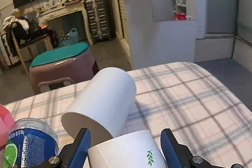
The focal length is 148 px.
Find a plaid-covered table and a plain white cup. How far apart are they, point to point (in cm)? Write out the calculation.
Plaid-covered table: pixel (203, 121), depth ≈ 19.0 cm
Plain white cup: pixel (102, 107), depth ≈ 15.3 cm
Difference across the image ≈ 13.9 cm
Depth difference = 19.0 − 15.3 = 3.7 cm
Straight-line distance = √(difference across the image² + depth difference²) = √(13.9² + 3.7²) = 14.4 cm
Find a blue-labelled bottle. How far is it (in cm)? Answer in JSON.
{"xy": [32, 157], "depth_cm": 11.2}
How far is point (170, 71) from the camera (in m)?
0.304
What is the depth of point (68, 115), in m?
0.148
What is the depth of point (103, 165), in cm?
7.9
